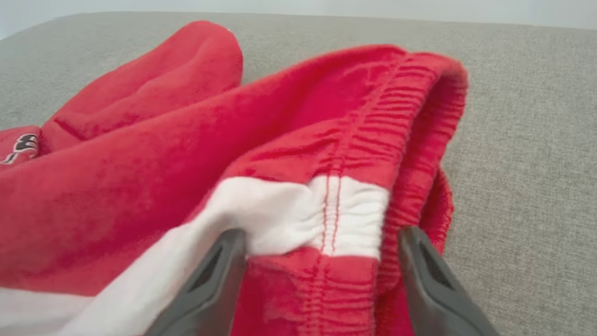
Work out which of the spot at pixel (577, 160) and the spot at pixel (40, 195) is closer to the camera.
The spot at pixel (40, 195)

Looking at this photo, what's the depth of the spot at pixel (247, 146) (cm)? A rough figure will do. Don't use digits.
Thirteen centimetres

At what distance from the camera does the spot at pixel (539, 163) appear (cm)? A rough figure will do. Don't use digits.
Seventeen centimetres

Calculate the distance from the spot at pixel (577, 160) to the spot at pixel (14, 56). In cm, please. A rough figure will do. Don't use digits.
Fifty-five centimetres

What is the Euclidean distance between the spot at pixel (171, 256) and the spot at pixel (247, 146) (cm)? A rough figure will do. Don't use digits.
Four centimetres

Can you tell how far the spot at pixel (476, 97) is from the camera (cm)? A rough figure will do. Don't use digits.
Twenty-two centimetres

I'd like the distance from the camera to the spot at pixel (14, 56). In cm, please. A rough figure will do. Don't use digits.
Forty-seven centimetres

